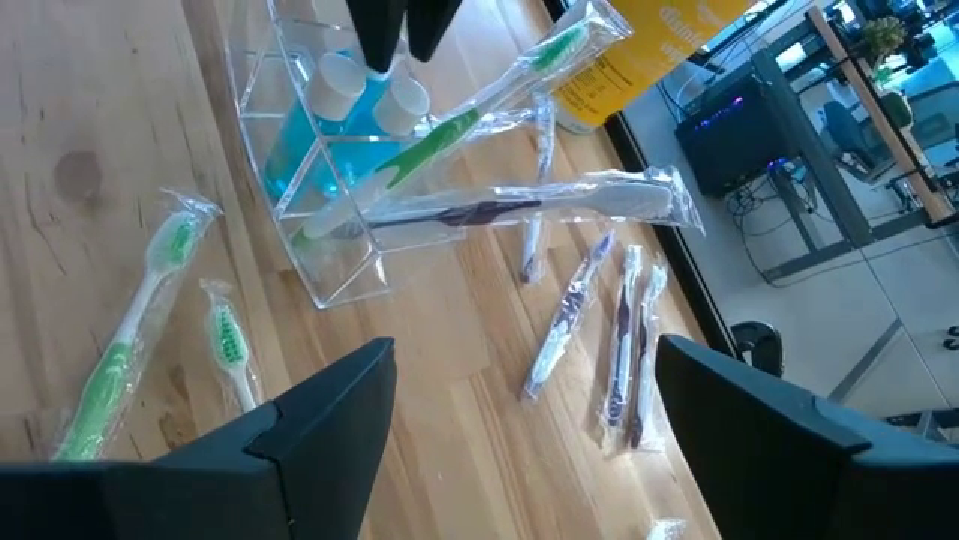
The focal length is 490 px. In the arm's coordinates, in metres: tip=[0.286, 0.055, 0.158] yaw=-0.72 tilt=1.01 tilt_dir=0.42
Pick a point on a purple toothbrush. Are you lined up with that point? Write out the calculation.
Purple toothbrush: at (510, 203)
Going straight down, the gripper lands at: (311, 453)
Error right in the picture ~ 0.043 m
Error up in the picture ~ 0.101 m
Picture right, in the arm's axes = (cos(yaw), sin(yaw)) = (cos(-0.72), sin(-0.72)) = (0.752, -0.659)
Picture up, in the arm's axes = (-sin(yaw), cos(yaw)) = (0.659, 0.752)
Move = error right * picture right + error up * picture up = 0.043 * (0.752, -0.659) + 0.101 * (0.659, 0.752) = (0.099, 0.048) m
Target = tip + move = (0.286, 0.055) + (0.099, 0.048) = (0.385, 0.103) m
Length of the move = sqrt(0.099**2 + 0.048**2) = 0.110 m
Lined up (within 0.02 m)? 0.110 >= 0.02, so no
